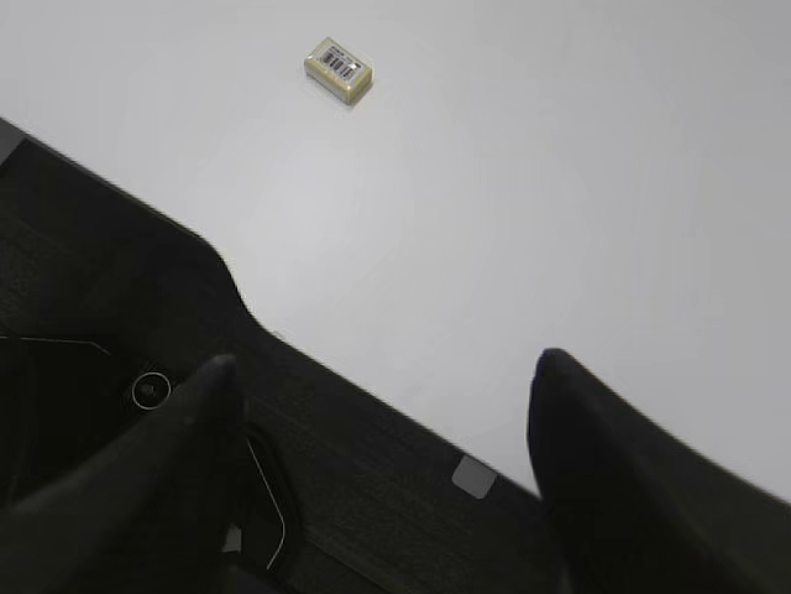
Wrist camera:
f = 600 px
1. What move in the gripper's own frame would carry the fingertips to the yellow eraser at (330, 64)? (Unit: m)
left by 0.028, then up by 0.040, then forward by 0.245
